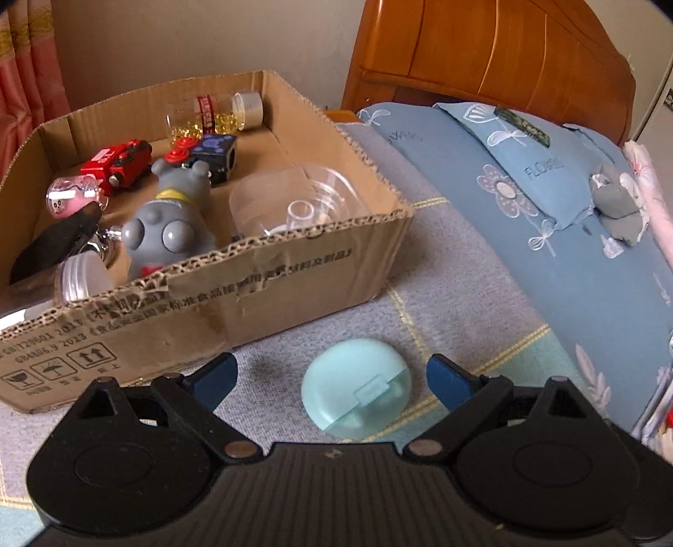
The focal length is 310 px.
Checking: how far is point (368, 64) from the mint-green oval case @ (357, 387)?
Close to 688 mm.
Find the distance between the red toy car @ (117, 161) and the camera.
Estimated at 185 mm.
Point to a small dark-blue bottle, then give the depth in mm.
I can't see the small dark-blue bottle here.
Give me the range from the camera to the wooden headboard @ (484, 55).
About 604 mm.
